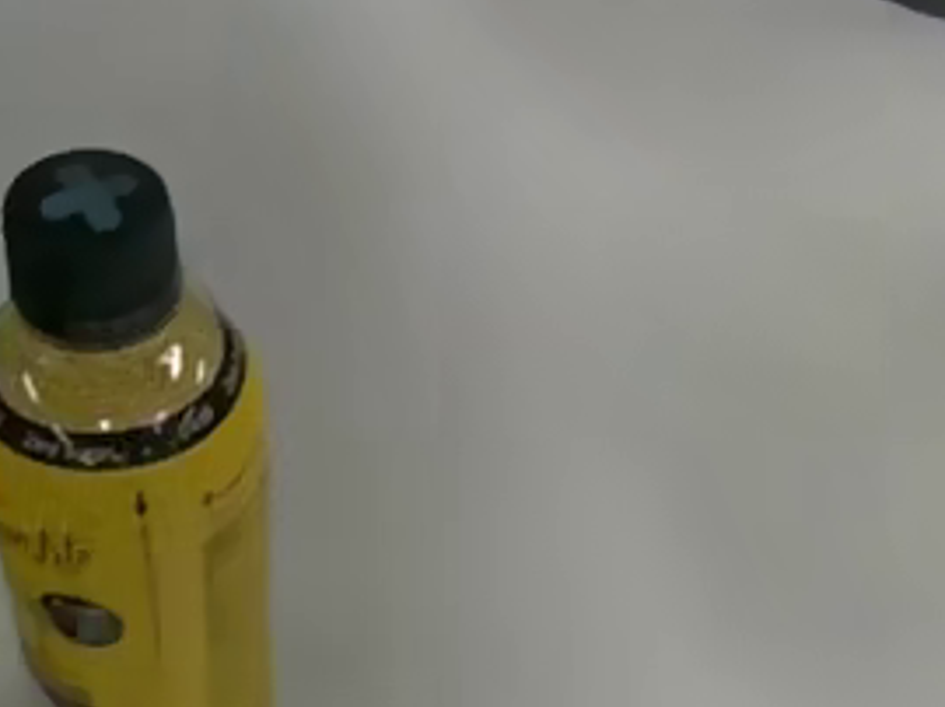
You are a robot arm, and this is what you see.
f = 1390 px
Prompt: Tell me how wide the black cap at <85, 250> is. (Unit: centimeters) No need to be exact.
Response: 3 cm.

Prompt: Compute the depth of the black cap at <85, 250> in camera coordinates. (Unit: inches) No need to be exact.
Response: 9 in.

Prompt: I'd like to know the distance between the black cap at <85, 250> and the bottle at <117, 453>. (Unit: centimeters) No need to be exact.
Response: 4 cm.

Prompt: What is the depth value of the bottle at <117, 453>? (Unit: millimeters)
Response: 260 mm.

